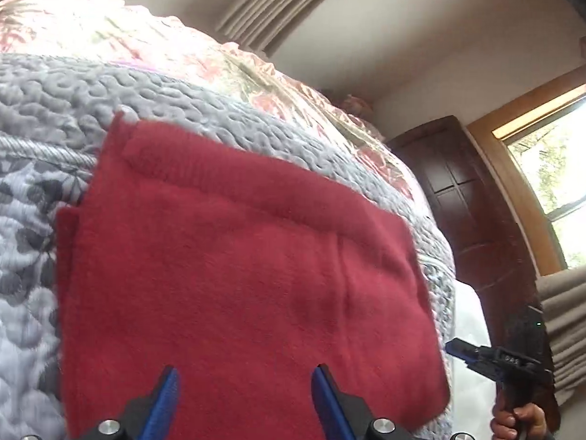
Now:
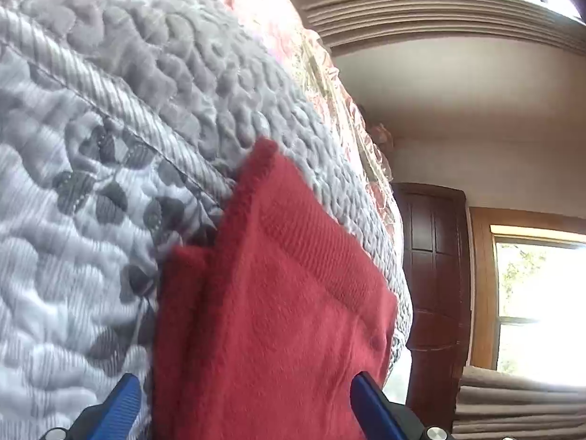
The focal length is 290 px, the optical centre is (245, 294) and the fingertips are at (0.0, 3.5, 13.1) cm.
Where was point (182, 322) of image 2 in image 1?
[69, 258]
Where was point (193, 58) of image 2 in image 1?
[43, 98]
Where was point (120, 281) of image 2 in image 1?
[16, 239]
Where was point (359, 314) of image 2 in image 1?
[335, 231]
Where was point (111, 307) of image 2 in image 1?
[10, 256]
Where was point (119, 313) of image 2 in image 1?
[17, 259]
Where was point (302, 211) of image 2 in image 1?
[183, 149]
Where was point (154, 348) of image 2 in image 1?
[55, 287]
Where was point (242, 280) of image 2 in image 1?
[113, 213]
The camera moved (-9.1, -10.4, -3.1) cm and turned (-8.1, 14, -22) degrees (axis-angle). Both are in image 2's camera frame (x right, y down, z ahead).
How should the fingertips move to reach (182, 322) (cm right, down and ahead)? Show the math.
In image 1: (69, 258)
Lens distortion: too large to triangulate
Estimated depth ≈ 15.2 cm
Right of the camera = (x - centre x) · depth / focal length = (182 - 245) · 15.2 / 290 = -3.3 cm
Down from the camera = (y - centre y) · depth / focal length = (322 - 294) · 15.2 / 290 = 1.5 cm
Offset = (right, down, depth) - fingertips = (-3.3, 1.5, 15.2) - (0.0, 3.5, 13.1) = (-3.3, -2.0, 2.1) cm
Would closing now pinch that exact spot? no
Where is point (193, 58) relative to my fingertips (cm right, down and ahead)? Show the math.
In image 1: (43, 98)
Lens distortion: too large to triangulate
Estimated depth ≈ 12.4 cm
Right of the camera ≈ -3.0 cm
Down from the camera ≈ -13.6 cm
Offset = (right, down, depth) - fingertips = (-3.0, -13.6, 12.4) - (0.0, 3.5, 13.1) = (-3.0, -17.1, -0.7) cm
Would closing now pinch that exact spot? no
